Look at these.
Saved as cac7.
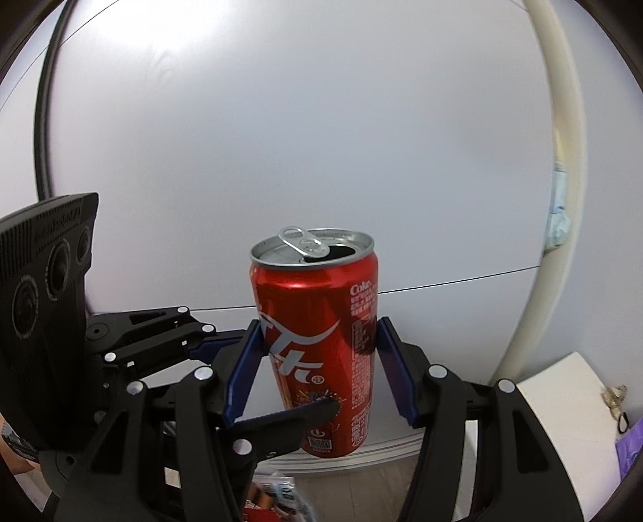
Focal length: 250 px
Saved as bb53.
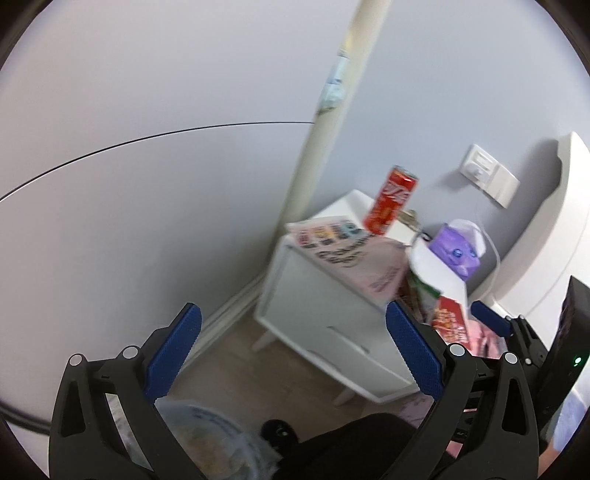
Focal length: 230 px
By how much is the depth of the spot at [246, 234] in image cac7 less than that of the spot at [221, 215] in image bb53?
13.3 cm
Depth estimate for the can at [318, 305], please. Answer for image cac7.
8.8 cm
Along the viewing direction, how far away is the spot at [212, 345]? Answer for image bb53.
66.6 cm
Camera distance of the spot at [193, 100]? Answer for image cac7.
21.8 cm
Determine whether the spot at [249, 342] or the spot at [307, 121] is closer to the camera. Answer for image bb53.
the spot at [307, 121]
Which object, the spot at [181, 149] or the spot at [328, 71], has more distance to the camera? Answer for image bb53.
the spot at [328, 71]
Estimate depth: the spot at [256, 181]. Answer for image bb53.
46.1 cm
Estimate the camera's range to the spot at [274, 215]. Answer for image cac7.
28.2 cm
